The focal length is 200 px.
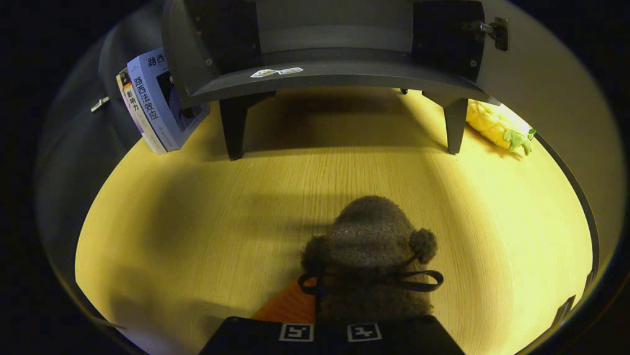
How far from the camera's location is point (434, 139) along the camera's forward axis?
0.254 meters

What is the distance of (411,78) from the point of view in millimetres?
145

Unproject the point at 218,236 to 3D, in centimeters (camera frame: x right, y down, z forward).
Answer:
(-9.4, 6.2, 17.1)

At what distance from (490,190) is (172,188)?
16.09 inches

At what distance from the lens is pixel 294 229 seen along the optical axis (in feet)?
0.565

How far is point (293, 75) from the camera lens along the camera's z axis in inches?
5.95

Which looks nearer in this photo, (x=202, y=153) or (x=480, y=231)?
(x=480, y=231)

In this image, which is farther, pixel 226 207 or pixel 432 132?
pixel 432 132

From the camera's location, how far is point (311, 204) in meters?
0.190

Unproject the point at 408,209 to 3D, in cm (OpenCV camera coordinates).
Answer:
(8.9, 3.4, 17.6)

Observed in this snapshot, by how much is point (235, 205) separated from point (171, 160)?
7.25 inches

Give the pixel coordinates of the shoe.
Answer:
(369, 256)

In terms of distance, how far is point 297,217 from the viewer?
181 millimetres

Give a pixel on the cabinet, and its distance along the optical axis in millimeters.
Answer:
(327,39), 326 millimeters

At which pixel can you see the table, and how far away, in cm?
(192, 225), 18.2 cm

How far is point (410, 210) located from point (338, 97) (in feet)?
0.951

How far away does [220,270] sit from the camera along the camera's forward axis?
0.146m

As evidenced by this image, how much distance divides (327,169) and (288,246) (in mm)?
105

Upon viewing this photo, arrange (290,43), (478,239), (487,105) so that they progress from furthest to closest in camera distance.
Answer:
(290,43)
(487,105)
(478,239)

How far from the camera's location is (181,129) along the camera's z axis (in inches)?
11.78
